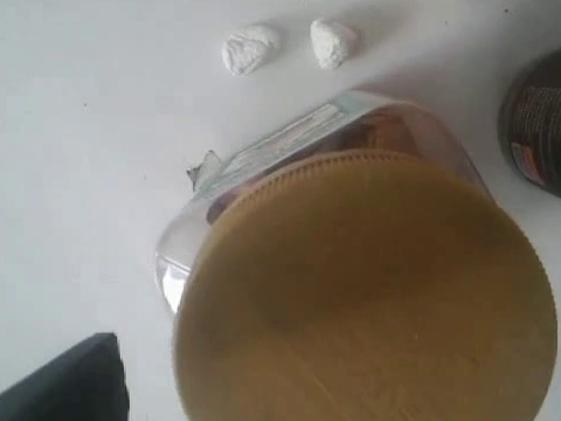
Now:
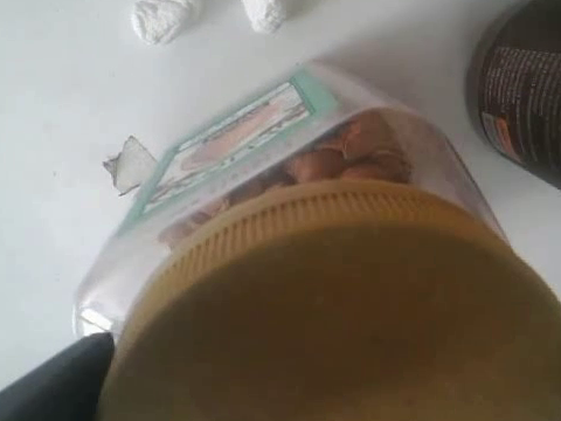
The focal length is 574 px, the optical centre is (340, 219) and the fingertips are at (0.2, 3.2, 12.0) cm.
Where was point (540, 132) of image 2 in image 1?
[558, 155]
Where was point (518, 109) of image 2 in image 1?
[541, 137]
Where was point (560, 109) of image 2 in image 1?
out of view
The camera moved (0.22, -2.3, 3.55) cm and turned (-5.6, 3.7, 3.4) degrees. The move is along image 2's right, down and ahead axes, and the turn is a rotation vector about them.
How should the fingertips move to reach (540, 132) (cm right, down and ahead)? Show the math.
In image 1: (558, 155)
Lens distortion: small
With the camera's turn undone = (558, 155) rotated by (5.6, -3.7, -3.4) degrees = (514, 88)
Parallax in y = 88 - 132 = -44 px
Pixels from centre = 88 - 219 = -131 px
Depth = (focal length × move down - pixels from centre × move ahead) / parallax = (574 × (-2.3) - (-131) × 3.55) / (-44) = (-1320.2 - (-465.05)) / (-44) = -855.15 / (-44) = 19.4 cm
Right of the camera = (x - centre x) × depth / focal length = (540 - 340) × 19.4 / 574 = 6.8 cm
Down from the camera = (y - centre y) × depth / focal length = (132 - 219) × 19.4 / 574 = -2.9 cm
Offset = (right, down, depth) - fingertips = (6.8, -2.9, 19.4) - (0.2, 3.2, 12.0) = (6.6, -6.1, 7.4) cm
Between the fingers? no
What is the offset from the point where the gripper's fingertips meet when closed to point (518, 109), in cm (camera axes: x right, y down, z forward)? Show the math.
In image 1: (541, 137)
Lens distortion: small
With the camera's turn undone = (541, 137) rotated by (5.6, -3.7, -3.4) degrees = (497, 70)
Parallax in y = 70 - 109 = -39 px
Pixels from centre = 70 - 219 = -149 px
Depth = (focal length × move down - pixels from centre × move ahead) / parallax = (574 × (-2.3) - (-149) × 3.55) / (-39) = (-1320.2 - (-528.95)) / (-39) = -791.25 / (-39) = 20.3 cm
Right of the camera = (x - centre x) × depth / focal length = (518 - 340) × 20.3 / 574 = 6.3 cm
Down from the camera = (y - centre y) × depth / focal length = (109 - 219) × 20.3 / 574 = -3.9 cm
Offset = (right, down, depth) - fingertips = (6.3, -3.9, 20.3) - (0.2, 3.2, 12.0) = (6.1, -7.1, 8.3) cm
Between the fingers? no
